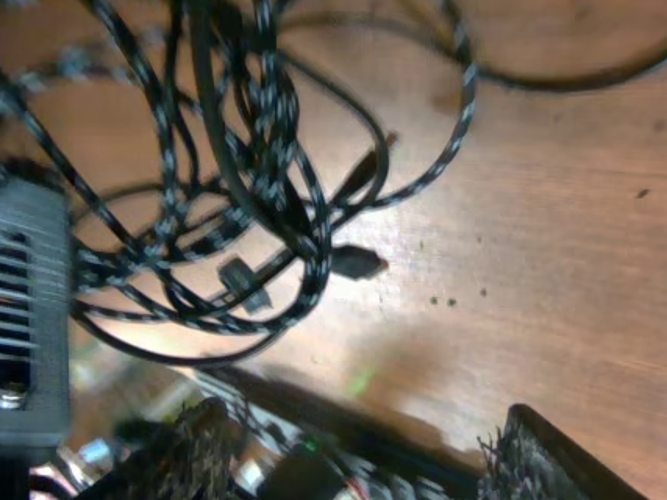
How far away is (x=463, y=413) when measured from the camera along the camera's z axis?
355 millimetres

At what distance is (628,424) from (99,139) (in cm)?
48.6

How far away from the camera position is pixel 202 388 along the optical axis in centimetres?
60.3

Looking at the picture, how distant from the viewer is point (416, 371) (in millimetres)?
364

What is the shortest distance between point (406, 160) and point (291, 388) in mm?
316

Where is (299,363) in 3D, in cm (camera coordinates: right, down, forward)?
(-3.1, 10.4, 47.3)

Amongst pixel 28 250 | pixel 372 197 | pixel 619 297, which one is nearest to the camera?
pixel 28 250

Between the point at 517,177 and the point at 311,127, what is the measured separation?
12.8 cm

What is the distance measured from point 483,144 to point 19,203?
186mm

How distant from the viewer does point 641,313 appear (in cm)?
22.8

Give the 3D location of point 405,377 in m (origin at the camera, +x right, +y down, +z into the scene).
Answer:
(0.054, 0.095, 0.377)

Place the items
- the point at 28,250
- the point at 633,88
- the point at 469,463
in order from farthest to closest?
the point at 469,463, the point at 633,88, the point at 28,250

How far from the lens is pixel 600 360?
0.842 feet

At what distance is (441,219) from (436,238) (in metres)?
0.013

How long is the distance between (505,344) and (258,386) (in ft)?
1.089

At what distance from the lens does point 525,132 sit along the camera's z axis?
0.720 ft

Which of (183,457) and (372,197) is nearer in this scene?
(183,457)

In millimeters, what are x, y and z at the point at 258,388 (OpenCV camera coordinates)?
(-79, 148, 554)

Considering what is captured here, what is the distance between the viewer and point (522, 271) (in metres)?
0.259

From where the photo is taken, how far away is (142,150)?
448mm

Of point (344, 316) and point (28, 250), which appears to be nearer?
point (28, 250)

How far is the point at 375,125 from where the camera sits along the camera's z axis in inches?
10.70

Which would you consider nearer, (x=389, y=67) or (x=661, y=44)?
(x=661, y=44)
